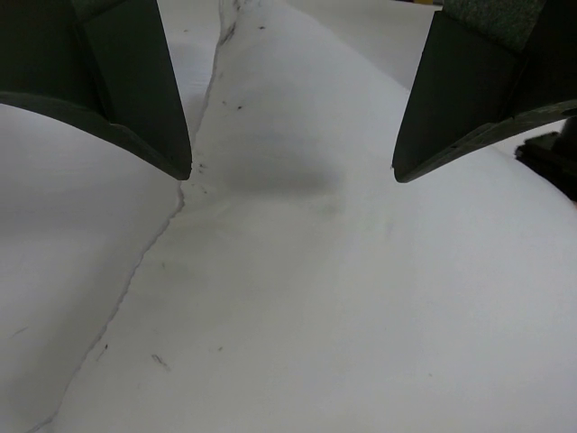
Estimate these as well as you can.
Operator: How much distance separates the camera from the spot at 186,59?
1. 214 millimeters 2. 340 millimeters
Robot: 2
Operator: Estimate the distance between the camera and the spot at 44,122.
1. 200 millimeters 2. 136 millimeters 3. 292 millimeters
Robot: 3
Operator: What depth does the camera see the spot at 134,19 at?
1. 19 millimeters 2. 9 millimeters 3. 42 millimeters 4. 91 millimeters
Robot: 4
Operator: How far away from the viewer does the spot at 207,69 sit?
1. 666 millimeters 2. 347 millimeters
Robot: 2
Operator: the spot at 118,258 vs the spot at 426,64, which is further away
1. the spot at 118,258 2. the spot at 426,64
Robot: 1
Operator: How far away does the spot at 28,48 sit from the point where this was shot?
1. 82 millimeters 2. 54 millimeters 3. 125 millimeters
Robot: 2
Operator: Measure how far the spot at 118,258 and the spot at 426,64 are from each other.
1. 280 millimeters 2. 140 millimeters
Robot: 1
